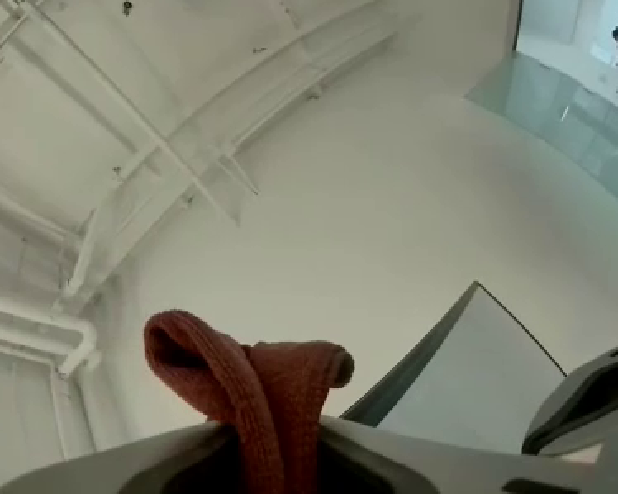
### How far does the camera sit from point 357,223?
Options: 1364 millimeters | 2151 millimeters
1364 millimeters

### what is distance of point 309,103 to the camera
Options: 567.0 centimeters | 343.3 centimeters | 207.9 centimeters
207.9 centimeters

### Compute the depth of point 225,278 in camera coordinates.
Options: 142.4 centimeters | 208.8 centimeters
142.4 centimeters

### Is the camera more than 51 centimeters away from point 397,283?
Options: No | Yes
Yes

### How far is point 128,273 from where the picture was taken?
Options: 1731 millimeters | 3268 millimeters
1731 millimeters

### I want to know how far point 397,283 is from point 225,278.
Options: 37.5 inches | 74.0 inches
37.5 inches

